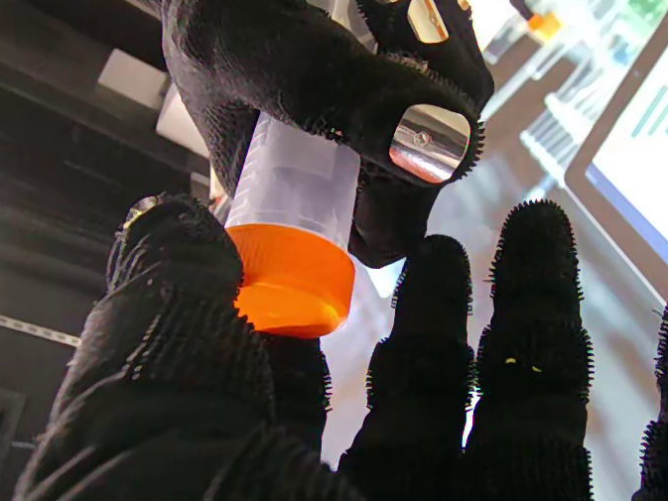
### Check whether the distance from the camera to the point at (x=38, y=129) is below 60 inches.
no

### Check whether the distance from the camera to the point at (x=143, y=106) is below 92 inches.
no

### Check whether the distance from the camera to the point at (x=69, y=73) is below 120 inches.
no

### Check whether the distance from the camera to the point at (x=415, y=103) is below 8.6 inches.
yes

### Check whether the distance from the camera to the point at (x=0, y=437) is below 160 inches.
yes

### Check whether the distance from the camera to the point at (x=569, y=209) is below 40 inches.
yes

